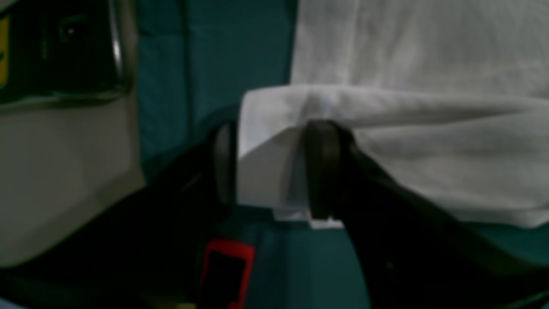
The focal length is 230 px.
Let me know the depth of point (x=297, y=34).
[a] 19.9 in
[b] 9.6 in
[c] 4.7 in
c
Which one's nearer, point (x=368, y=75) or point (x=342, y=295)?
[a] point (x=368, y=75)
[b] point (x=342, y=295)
a
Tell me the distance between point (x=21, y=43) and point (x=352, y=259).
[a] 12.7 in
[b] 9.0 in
b
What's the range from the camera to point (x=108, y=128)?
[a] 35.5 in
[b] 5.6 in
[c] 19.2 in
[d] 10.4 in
b
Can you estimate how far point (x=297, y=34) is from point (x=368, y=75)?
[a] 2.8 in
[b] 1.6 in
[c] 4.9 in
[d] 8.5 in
b
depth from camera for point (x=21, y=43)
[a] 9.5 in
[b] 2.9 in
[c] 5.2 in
c
